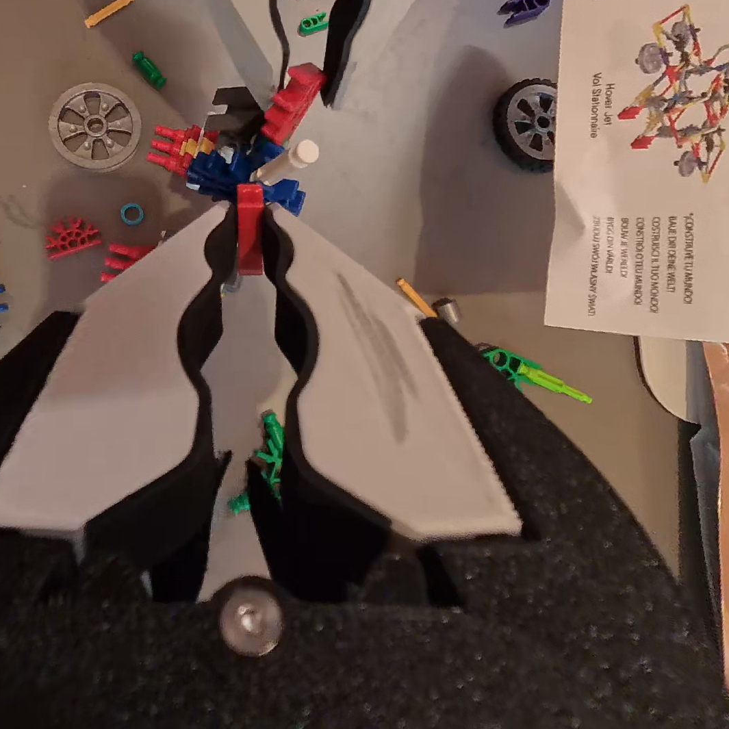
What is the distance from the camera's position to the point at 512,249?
27.4 cm

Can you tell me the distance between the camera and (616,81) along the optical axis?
0.580 ft

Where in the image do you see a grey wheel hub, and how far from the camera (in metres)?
[94, 127], 0.207 metres

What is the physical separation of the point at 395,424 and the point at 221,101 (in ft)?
0.401

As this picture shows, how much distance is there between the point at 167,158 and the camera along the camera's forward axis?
0.635ft

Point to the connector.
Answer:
[224, 177]

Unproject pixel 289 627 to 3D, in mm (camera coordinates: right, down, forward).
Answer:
(-8, 23, 56)

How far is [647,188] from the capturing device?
0.175 metres

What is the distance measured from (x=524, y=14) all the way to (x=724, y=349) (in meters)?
0.184

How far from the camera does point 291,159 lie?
0.449 feet

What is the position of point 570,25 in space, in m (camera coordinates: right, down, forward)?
(0.065, -0.113, 0.180)

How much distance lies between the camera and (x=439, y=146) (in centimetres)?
26.1

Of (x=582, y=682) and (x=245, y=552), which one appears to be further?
(x=245, y=552)

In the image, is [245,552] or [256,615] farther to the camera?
[245,552]

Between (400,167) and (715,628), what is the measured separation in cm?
23.4

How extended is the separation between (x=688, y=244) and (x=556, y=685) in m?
0.149

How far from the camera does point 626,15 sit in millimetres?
175

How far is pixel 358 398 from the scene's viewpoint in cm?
8.3

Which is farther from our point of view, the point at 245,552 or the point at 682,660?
the point at 245,552
